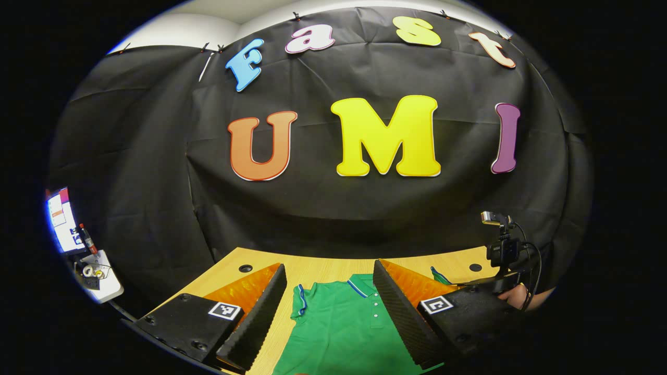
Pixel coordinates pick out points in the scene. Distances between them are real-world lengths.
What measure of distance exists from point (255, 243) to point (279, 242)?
0.425ft

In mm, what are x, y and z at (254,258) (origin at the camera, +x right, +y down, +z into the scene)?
(-288, 292, 522)

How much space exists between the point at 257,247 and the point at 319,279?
341 millimetres

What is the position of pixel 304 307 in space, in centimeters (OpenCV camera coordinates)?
(-7.0, 33.7, 31.6)

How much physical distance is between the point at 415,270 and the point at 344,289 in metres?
0.249

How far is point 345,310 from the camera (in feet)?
0.995

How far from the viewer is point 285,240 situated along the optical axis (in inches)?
23.25

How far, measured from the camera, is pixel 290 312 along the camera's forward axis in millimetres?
296

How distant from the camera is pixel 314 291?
0.376 meters

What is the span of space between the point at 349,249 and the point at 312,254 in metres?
0.144

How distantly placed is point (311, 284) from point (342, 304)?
124mm

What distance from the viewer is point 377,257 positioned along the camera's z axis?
56.2 centimetres

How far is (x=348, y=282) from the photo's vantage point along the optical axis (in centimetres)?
40.6

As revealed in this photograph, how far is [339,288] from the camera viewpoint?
38.5cm

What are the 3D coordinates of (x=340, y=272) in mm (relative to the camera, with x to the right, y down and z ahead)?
(25, 295, 464)

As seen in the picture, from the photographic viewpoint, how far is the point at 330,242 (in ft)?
1.853

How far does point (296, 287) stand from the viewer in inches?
15.42

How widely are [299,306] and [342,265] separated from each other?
216 millimetres
